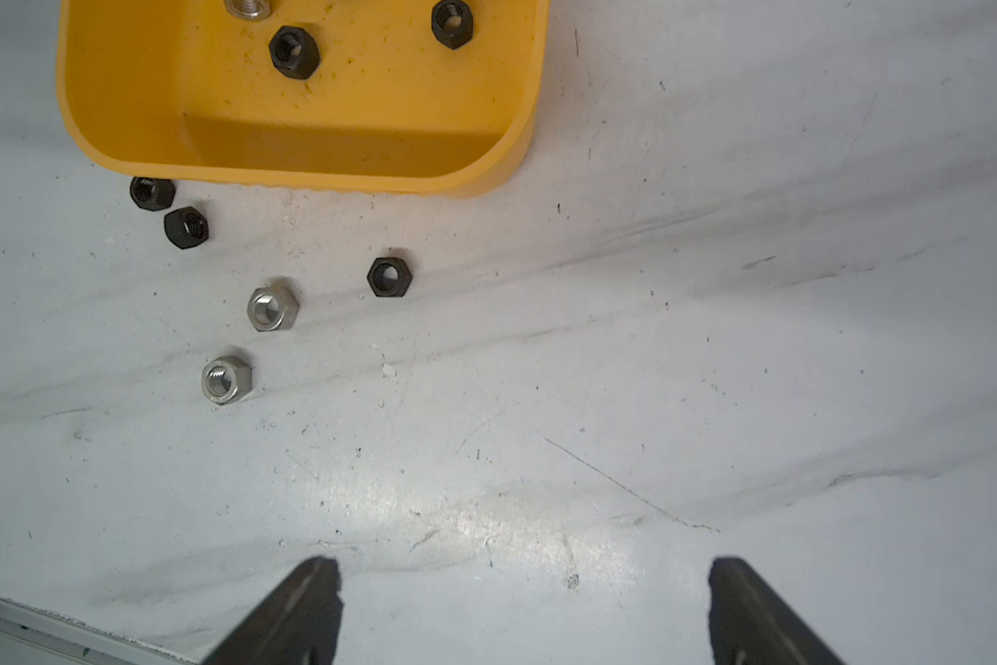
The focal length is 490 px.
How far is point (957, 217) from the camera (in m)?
0.24
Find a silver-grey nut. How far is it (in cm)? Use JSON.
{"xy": [228, 372], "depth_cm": 29.2}
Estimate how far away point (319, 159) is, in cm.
28.9
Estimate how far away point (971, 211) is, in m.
0.24
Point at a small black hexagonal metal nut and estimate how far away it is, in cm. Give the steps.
Position in the image: (291, 46)
Opposite edges: (274, 34), (314, 70)
Apparent size = sqrt((314 - 274)**2 + (70 - 34)**2) = 54 px
Physical size ~ 3.0 cm
Depth = focal length * physical size / apparent size = 490 * 3.0 / 54 = 27.2 cm
